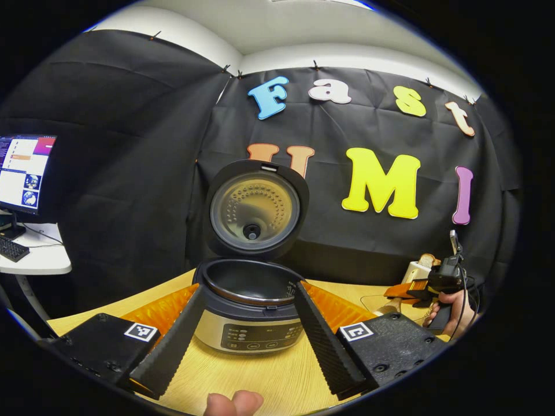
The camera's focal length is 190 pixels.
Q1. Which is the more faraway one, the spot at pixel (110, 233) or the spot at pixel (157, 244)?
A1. the spot at pixel (157, 244)

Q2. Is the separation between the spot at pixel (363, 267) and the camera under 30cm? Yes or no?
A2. no

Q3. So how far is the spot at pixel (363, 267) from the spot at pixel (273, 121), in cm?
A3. 85.0cm

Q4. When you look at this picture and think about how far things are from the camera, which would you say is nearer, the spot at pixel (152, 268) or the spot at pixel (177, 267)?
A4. the spot at pixel (152, 268)

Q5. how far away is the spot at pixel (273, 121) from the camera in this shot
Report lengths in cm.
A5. 82.6cm

